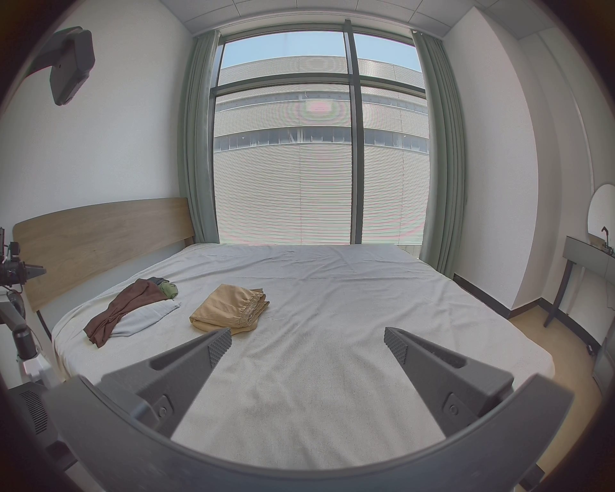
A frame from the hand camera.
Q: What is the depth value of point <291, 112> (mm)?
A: Roughly 1316 mm.
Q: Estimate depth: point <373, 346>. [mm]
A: 398 mm, roughly.
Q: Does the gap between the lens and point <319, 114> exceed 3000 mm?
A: No
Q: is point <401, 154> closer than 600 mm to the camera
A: No
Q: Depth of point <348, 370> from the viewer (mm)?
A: 339 mm, roughly.
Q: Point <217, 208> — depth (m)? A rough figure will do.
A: About 1.53 m from the camera.
